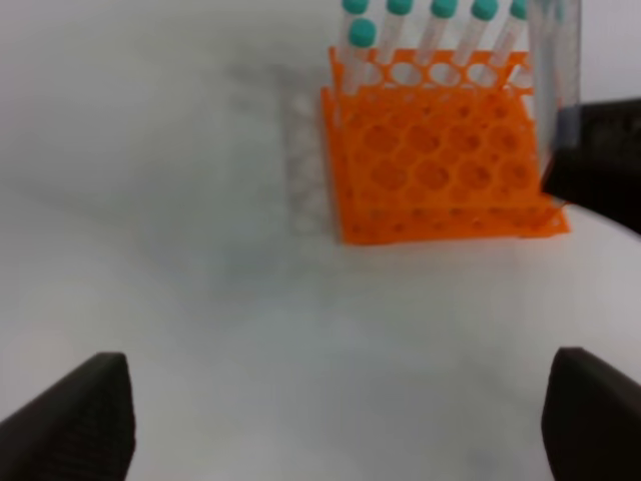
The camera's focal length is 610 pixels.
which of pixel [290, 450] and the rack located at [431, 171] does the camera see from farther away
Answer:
the rack located at [431, 171]
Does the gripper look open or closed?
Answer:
Mostly open
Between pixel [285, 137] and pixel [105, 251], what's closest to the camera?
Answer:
pixel [105, 251]
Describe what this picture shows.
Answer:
A blurry view from above shows an orange rack holding clear tubes with teal caps on a pale surface, with black gripper parts at the edges and another clear tube close to the camera.
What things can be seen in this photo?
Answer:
Orange rack, clear tubes with teal caps, pale table, black gripper parts
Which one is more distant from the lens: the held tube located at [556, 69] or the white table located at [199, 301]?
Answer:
the white table
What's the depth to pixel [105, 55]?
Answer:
56.6 cm
